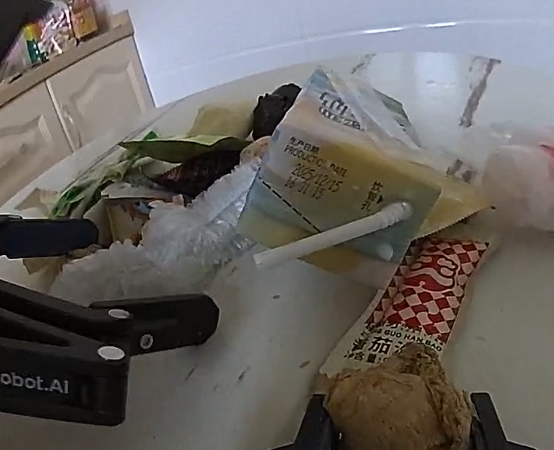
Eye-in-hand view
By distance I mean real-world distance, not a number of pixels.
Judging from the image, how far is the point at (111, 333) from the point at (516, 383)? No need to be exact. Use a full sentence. The point at (111, 333) and the point at (516, 383) sit about 11 cm from each other.
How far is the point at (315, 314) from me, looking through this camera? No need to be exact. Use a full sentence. The point at (315, 314) has a depth from the camera of 16 cm.
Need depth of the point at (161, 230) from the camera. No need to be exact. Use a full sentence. Measured from the camera, the point at (161, 230) is 20 cm away.
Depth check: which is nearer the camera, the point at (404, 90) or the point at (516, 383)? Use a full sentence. Between the point at (404, 90) and the point at (516, 383), the one closer to the camera is the point at (516, 383).
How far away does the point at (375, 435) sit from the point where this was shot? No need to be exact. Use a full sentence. The point at (375, 435) lies at roughly 10 cm from the camera.
